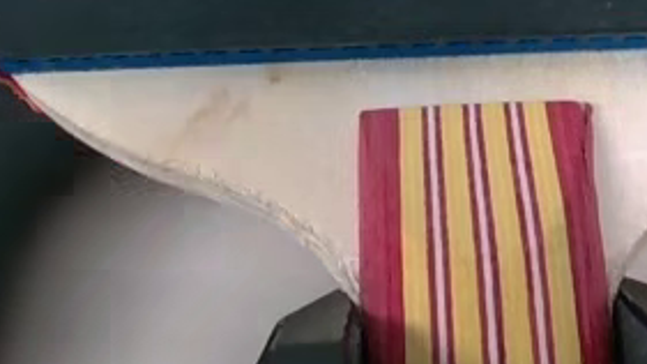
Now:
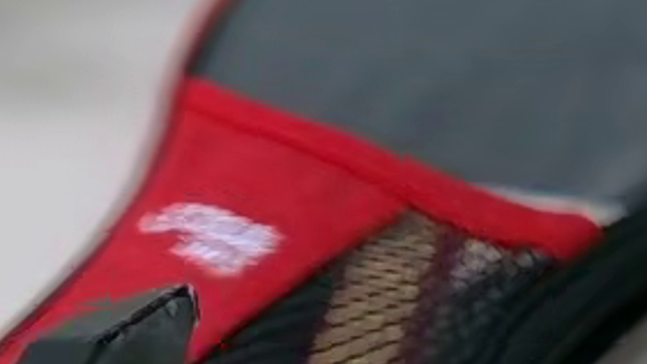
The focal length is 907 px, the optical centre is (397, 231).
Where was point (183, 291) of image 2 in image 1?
on the gripper
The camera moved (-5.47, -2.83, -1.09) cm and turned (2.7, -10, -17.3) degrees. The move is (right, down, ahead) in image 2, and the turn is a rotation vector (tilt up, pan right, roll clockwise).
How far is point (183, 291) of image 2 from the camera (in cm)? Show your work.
Match in image 1: it moves with the camera, so can't triangulate
Estimated depth ≈ 10.5 cm
